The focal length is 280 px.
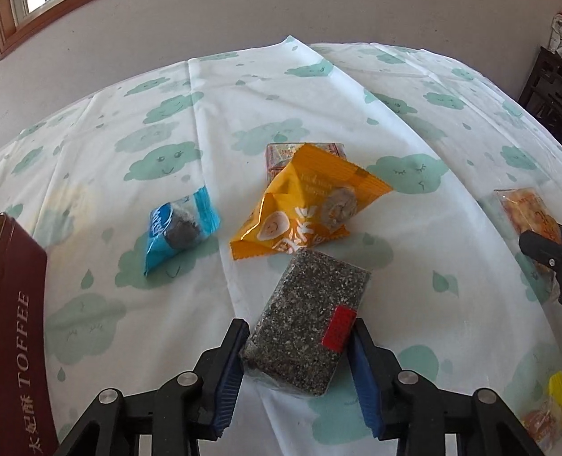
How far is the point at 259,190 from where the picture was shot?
183 mm

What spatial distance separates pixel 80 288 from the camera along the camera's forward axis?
0.462 ft

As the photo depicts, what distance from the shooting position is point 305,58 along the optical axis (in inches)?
13.60

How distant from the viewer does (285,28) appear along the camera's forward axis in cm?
88.7

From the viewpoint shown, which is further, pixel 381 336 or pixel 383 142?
pixel 383 142

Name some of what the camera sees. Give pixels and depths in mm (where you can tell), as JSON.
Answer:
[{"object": "grey speckled bar", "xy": [307, 321], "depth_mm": 102}, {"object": "table", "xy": [457, 166], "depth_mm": 203}, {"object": "maroon toffee tin", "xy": [15, 332]}, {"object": "orange packet", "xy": [307, 216], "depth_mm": 126}, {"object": "blue packet", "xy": [181, 229], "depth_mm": 142}, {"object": "small wrapped block", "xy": [282, 155]}]

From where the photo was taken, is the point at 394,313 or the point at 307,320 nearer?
the point at 307,320

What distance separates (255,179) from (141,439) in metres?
0.172

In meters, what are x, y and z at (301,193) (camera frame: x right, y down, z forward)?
(0.009, -0.015, 0.122)

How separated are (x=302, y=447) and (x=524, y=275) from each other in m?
0.177

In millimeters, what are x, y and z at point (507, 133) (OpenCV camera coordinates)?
(290, -135, 257)

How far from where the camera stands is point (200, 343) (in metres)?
0.122

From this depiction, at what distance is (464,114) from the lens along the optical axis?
0.888 ft

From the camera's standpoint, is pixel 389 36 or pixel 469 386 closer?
pixel 469 386

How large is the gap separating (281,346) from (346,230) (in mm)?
86

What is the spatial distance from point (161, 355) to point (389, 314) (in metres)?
0.119

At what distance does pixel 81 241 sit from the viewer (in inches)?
6.43

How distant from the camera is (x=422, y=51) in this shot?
45.0 cm
